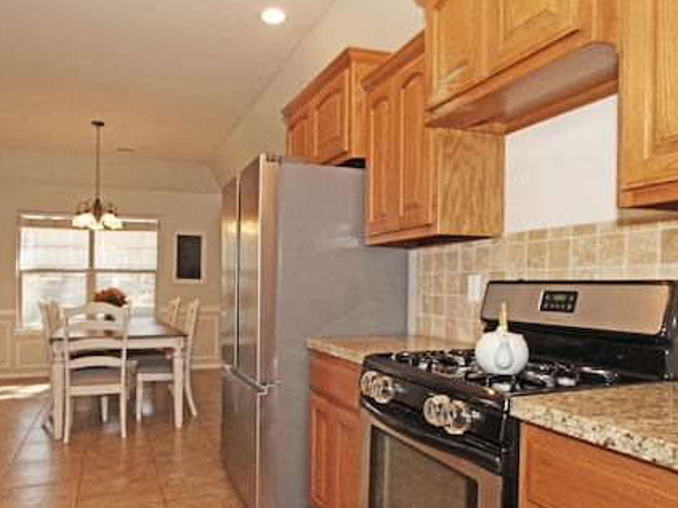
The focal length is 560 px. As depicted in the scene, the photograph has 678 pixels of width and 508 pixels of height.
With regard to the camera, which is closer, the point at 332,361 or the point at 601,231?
the point at 601,231

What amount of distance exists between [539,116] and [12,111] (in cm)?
485

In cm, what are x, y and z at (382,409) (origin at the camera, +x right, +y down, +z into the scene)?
(14, 51, 181)

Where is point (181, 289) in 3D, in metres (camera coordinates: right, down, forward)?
(-2.11, 0.48, 7.41)

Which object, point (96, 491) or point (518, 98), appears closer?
point (518, 98)

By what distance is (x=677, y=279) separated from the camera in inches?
63.0

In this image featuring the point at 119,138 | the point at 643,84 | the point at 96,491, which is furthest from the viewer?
the point at 119,138

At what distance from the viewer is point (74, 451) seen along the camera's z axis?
368 centimetres

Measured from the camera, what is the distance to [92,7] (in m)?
3.26

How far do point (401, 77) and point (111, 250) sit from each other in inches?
225

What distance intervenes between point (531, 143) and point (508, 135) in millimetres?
144

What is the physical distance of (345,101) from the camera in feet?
9.24

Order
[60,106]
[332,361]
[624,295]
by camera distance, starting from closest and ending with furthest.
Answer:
1. [624,295]
2. [332,361]
3. [60,106]

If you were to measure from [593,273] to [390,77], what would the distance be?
122 cm

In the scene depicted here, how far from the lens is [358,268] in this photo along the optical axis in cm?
275

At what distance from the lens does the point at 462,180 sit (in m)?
2.26

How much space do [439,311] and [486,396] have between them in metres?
1.28

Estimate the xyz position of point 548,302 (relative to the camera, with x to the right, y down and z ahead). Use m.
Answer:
(0.71, 0.17, 1.94)

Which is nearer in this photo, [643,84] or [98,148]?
[643,84]

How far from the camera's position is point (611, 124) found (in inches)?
71.7

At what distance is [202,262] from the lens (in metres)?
7.53

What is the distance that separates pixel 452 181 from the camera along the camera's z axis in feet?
7.35

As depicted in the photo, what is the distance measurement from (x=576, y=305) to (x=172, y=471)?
2.59 meters
